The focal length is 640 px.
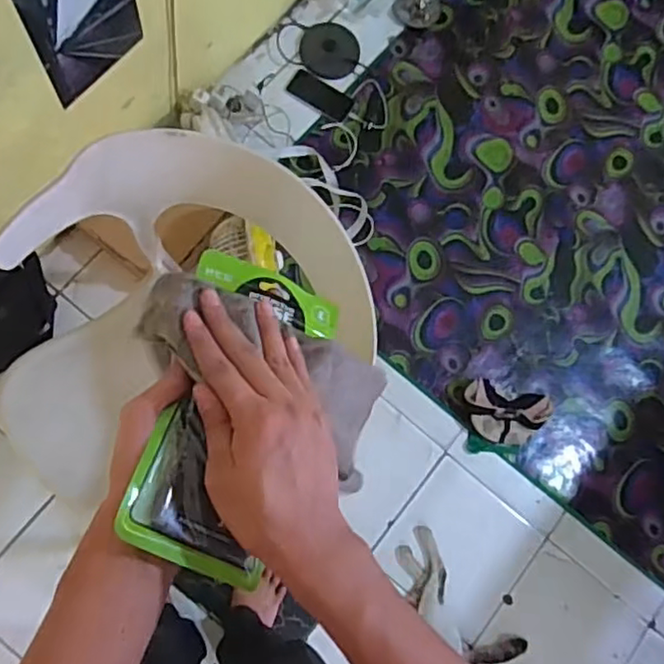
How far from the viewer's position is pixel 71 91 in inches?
43.51

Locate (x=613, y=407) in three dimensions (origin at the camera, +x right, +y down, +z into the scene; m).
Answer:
(0.659, 0.178, 1.518)

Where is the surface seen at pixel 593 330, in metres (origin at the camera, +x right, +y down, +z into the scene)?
(0.620, -0.002, 1.539)

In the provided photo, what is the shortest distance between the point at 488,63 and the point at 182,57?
783 mm

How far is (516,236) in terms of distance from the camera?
158.1cm

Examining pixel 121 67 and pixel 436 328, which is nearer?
pixel 121 67

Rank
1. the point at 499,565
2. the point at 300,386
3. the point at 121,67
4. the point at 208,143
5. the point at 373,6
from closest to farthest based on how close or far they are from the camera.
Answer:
the point at 300,386, the point at 208,143, the point at 121,67, the point at 499,565, the point at 373,6

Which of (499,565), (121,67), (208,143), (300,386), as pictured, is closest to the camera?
(300,386)

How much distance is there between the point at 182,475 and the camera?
0.376 metres

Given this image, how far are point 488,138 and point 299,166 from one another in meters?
0.478

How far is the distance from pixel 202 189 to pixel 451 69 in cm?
107.5

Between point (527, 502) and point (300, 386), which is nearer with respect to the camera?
point (300, 386)

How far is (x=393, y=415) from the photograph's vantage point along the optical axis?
1407 millimetres

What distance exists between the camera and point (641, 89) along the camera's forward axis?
1.699 meters

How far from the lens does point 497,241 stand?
1.571 meters

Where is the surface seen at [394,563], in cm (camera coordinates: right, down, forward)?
(13.2, 49.3, 134.6)

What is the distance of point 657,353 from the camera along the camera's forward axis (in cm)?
155.3

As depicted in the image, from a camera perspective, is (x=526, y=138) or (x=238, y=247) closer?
(x=238, y=247)

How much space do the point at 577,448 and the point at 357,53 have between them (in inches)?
42.93

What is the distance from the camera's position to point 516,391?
1.491 metres

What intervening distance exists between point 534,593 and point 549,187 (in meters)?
0.956

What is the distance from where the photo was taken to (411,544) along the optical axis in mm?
1360

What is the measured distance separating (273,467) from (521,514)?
3.952ft
